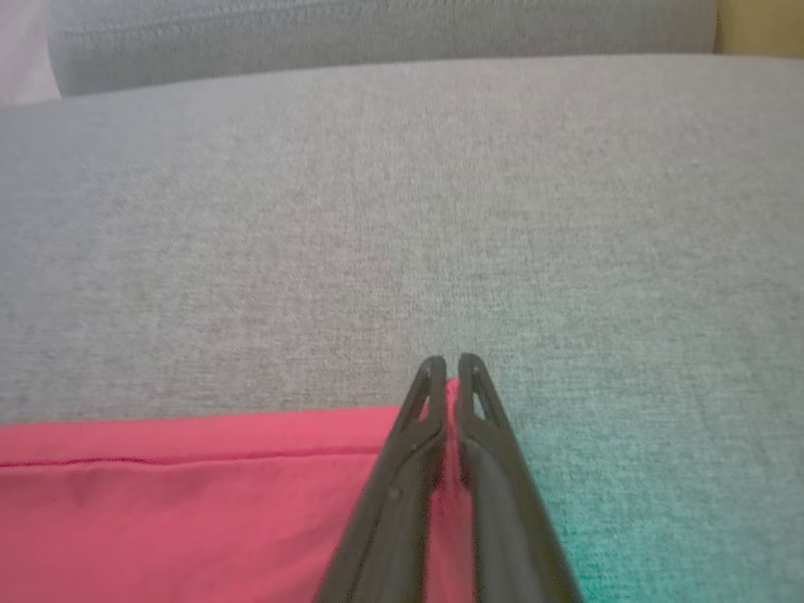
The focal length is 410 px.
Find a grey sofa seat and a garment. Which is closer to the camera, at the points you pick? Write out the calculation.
Grey sofa seat: at (127, 44), depth ≈ 28.6 cm
Garment: at (187, 509), depth ≈ 10.0 cm
Depths: 10.0 < 28.6
Closer to the camera: garment
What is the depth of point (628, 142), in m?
0.163
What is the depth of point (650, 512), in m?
0.106
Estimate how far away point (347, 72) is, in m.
0.193
